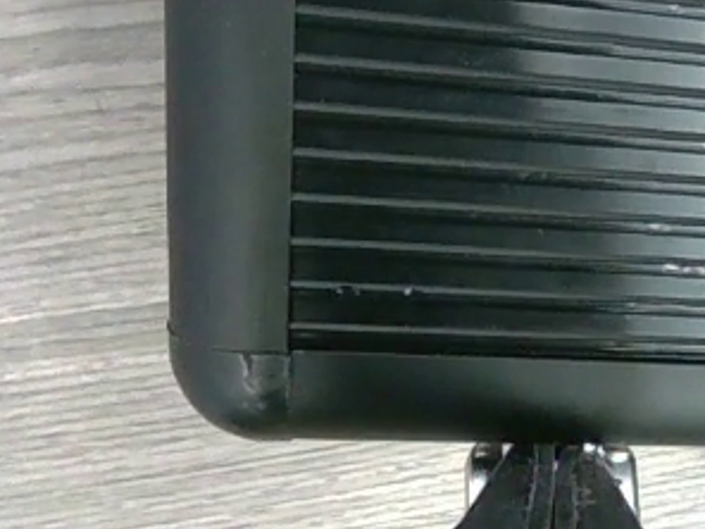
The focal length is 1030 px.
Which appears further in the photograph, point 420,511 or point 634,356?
point 420,511

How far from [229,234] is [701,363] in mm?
58

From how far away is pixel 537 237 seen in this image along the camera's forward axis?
4.73 inches

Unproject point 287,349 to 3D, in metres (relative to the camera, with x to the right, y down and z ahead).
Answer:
(-0.007, 0.010, 0.122)

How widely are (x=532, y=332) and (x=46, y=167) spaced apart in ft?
0.31

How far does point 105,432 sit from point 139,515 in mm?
17

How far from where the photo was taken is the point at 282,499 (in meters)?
0.20

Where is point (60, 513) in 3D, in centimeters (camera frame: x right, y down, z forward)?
(-5.1, 4.6, 19.8)

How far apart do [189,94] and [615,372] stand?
0.06 metres

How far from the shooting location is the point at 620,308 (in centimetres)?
12.1

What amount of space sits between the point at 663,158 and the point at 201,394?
0.06 meters

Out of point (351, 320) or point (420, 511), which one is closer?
point (351, 320)

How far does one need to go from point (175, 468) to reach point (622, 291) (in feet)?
0.34

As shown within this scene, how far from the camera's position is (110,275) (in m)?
0.19

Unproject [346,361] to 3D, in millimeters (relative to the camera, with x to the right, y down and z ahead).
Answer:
(0, 11, 121)

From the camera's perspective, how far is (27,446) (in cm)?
19.5

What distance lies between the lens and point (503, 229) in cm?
12.0

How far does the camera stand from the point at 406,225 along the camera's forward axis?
120 millimetres

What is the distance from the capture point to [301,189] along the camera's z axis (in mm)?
119

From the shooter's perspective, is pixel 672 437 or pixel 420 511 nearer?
pixel 672 437

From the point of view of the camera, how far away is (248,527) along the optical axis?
0.652ft
